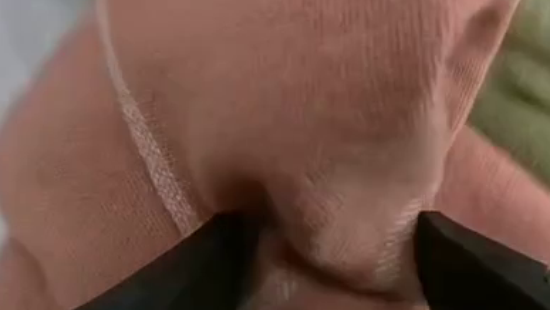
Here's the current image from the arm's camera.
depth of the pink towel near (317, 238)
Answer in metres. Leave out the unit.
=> 0.097
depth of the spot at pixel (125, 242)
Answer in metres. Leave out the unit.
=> 0.112
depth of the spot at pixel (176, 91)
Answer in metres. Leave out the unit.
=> 0.106
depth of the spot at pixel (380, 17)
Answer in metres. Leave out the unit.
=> 0.087
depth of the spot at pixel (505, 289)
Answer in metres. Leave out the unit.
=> 0.070
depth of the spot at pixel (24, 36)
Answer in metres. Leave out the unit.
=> 0.165
